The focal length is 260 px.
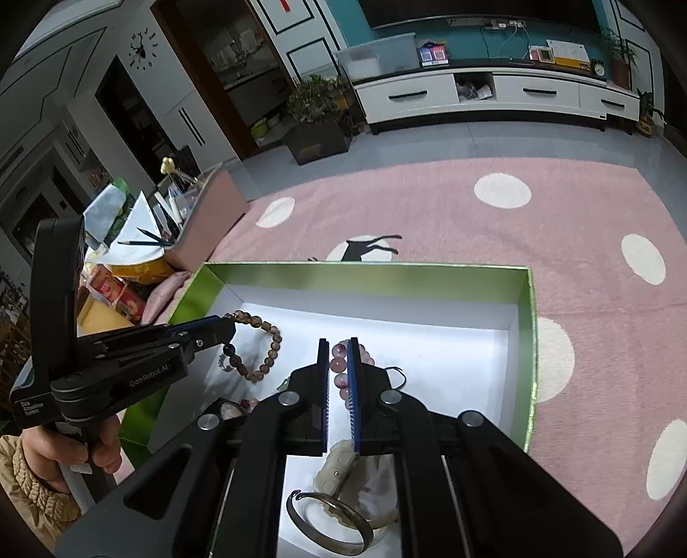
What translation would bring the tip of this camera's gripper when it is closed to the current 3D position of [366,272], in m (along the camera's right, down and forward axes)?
(0.015, -0.040, 0.037)

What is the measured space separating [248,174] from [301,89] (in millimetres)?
850

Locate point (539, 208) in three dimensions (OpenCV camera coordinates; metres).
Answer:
(0.217, -0.076, 0.219)

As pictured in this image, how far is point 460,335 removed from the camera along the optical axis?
0.179m

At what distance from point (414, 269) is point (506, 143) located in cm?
141.4

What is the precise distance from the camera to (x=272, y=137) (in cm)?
253.3

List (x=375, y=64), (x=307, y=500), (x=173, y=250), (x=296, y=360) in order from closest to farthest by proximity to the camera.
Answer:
(x=307, y=500), (x=296, y=360), (x=173, y=250), (x=375, y=64)

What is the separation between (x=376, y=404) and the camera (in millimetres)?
78

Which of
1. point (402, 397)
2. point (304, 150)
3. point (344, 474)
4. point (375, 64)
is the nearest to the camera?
point (402, 397)

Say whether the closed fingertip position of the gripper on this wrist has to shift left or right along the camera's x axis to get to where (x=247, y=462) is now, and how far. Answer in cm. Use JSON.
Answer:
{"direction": "left", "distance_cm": 2.3}

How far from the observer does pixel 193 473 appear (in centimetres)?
4.2

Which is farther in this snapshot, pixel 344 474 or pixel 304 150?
pixel 304 150

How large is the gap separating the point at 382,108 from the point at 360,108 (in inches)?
8.90

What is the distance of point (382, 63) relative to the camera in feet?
3.764

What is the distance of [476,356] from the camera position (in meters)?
0.165

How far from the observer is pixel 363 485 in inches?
5.36

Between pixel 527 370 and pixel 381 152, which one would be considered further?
pixel 381 152

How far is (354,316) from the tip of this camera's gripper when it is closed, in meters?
0.095

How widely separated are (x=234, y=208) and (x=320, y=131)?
128.6 centimetres

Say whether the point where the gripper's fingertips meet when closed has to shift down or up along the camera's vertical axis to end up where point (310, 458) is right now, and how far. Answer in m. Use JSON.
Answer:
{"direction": "down", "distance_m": 0.096}

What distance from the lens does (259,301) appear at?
0.267 m

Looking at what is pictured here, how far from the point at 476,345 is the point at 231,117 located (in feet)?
9.266

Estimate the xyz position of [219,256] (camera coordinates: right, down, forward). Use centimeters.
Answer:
(-19.1, -3.6, 38.8)

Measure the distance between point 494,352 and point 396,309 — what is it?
8.1 cm

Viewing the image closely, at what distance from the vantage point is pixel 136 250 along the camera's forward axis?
0.328 m

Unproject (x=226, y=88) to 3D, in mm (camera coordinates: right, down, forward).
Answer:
(-1217, -2038, 2082)

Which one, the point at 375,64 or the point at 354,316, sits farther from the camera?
the point at 375,64
